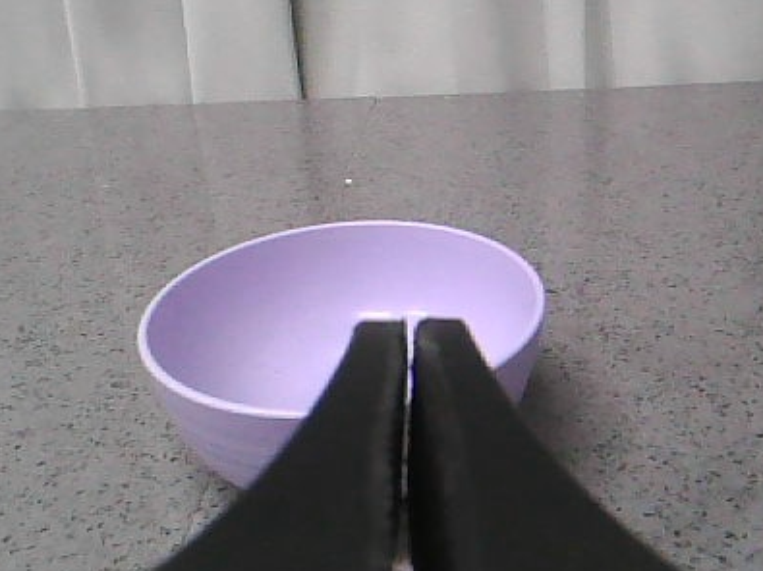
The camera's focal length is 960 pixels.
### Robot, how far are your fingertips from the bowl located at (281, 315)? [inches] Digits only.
9.8

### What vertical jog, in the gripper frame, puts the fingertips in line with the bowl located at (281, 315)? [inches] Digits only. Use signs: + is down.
4.6

